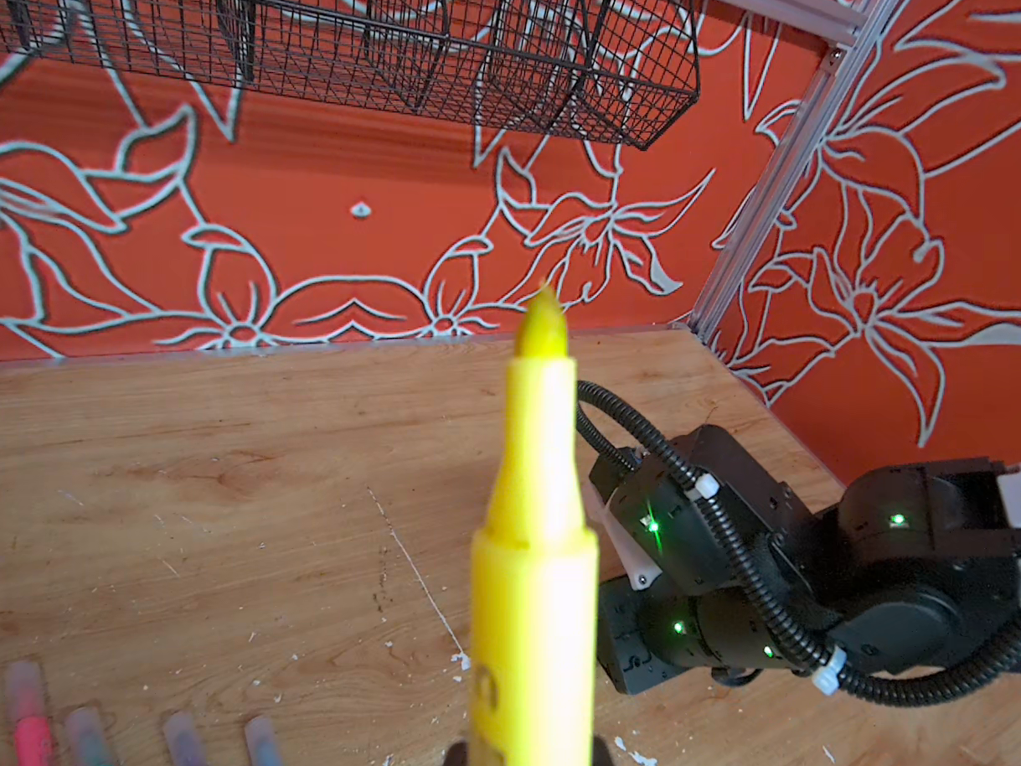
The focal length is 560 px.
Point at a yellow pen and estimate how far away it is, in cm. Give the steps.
Position in the image: (533, 576)
Opposite edges: (471, 628), (595, 631)
Span in the image = sqrt((595 - 471)^2 + (631 - 628)^2) = 124 px
Actual span ≈ 1.4 cm
Depth = focal length * actual span / span in the image = 560 * 1.4 / 124 = 6.3 cm
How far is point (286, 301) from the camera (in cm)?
60.2
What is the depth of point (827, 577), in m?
0.266
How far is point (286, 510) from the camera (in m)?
0.468
